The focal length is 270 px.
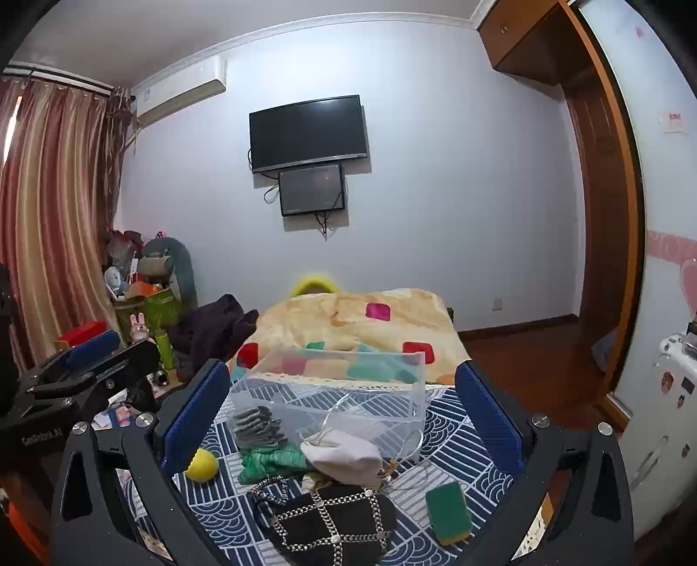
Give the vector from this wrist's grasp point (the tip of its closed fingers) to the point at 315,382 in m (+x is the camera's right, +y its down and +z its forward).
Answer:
(-0.048, 0.135, 0.344)

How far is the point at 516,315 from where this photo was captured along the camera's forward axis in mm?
1686

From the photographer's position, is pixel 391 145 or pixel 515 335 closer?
pixel 391 145

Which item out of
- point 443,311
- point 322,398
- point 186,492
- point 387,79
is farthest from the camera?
point 387,79

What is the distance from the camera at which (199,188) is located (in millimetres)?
1613

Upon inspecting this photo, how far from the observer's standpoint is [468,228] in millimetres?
1564

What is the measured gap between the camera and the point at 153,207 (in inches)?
65.32

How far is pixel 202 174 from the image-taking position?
1.587 metres

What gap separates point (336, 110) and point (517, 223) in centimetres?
139.4

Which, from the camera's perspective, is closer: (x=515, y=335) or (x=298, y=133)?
(x=298, y=133)

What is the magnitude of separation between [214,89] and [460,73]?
5.753 feet

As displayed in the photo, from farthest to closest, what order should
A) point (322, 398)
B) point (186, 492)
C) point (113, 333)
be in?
point (322, 398), point (186, 492), point (113, 333)

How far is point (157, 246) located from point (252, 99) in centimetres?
124.6

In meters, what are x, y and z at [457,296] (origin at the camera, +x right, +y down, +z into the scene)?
(0.781, 0.049, 1.685)

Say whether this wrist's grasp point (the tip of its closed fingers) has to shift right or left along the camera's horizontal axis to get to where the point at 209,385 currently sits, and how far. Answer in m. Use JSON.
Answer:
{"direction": "left", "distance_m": 0.054}

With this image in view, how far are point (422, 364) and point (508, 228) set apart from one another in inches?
64.51

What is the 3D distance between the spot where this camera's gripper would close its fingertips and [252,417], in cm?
21.8

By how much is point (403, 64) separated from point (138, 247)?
2318mm

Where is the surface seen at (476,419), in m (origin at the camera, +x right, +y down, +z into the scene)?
(0.056, 0.053, 0.091)

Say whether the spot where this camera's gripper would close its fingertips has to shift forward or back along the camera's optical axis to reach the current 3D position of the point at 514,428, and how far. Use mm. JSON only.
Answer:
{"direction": "back", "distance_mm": 64}

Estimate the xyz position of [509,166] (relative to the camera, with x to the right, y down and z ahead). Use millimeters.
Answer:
(1145, -833, 1422)

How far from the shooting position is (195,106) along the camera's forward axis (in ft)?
4.783

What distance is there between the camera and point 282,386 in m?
0.455

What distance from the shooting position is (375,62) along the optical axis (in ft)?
4.321

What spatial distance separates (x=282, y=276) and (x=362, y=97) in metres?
1.295

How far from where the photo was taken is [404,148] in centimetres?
147.1

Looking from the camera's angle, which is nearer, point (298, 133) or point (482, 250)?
point (298, 133)
